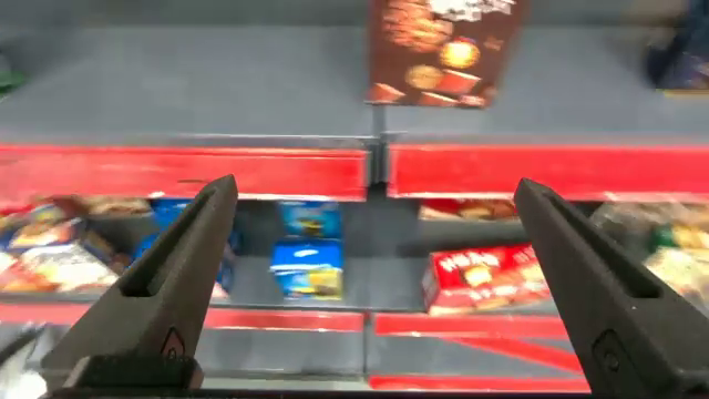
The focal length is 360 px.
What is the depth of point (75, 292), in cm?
58.7
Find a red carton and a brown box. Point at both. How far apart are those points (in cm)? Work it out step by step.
Red carton: pixel (479, 278), depth: about 49.8 cm
Brown box: pixel (439, 39), depth: about 23.9 cm
Difference across the image: about 24.5 cm
Depth difference = 49.8 - 23.9 = 25.9 cm
Total distance = sqrt(difference across the image^2 + depth difference^2) = sqrt(24.5^2 + 25.9^2) = 35.7 cm
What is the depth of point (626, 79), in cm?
28.2
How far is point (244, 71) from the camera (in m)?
0.306
